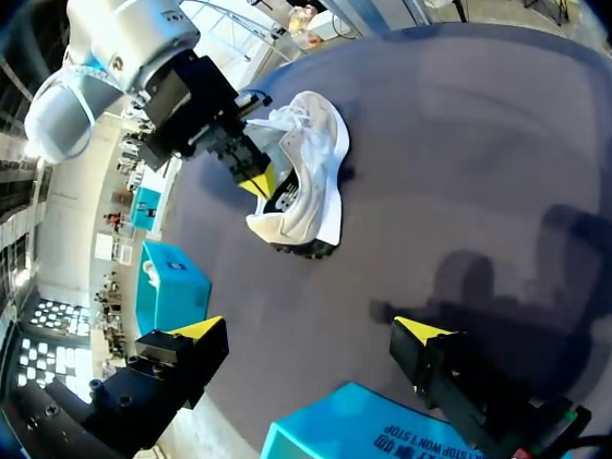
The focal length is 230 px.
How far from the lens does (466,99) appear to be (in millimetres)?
225

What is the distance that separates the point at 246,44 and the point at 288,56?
1119mm

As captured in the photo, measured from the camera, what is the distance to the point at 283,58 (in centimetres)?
222.5

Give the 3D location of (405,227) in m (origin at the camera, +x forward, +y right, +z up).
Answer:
(0.262, 0.120, 0.003)

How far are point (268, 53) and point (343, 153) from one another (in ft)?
11.000

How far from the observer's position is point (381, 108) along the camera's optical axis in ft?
1.041

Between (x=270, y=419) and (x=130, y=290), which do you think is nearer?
(x=270, y=419)

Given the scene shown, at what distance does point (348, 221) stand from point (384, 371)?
0.679 feet

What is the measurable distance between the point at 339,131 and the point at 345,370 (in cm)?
34.4

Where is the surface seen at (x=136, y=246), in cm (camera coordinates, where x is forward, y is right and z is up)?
(541.9, -495.7, -48.0)

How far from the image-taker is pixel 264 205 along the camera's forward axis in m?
0.315

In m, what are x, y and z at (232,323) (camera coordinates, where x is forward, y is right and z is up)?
(0.448, -0.157, -0.200)

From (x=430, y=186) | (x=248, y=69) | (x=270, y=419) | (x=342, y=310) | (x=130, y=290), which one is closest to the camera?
(x=430, y=186)

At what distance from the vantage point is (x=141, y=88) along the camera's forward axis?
0.484ft

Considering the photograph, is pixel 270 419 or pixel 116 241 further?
pixel 116 241

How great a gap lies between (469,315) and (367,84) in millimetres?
392

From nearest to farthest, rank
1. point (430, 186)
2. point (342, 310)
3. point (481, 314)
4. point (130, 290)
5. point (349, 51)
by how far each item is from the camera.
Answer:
point (481, 314) → point (430, 186) → point (342, 310) → point (349, 51) → point (130, 290)

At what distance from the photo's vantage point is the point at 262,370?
365mm

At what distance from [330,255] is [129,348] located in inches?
318.81

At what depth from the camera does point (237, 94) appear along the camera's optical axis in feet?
0.649

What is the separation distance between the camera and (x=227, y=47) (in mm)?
2342

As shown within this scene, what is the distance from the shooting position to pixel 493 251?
0.186 metres

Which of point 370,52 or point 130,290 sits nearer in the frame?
point 370,52
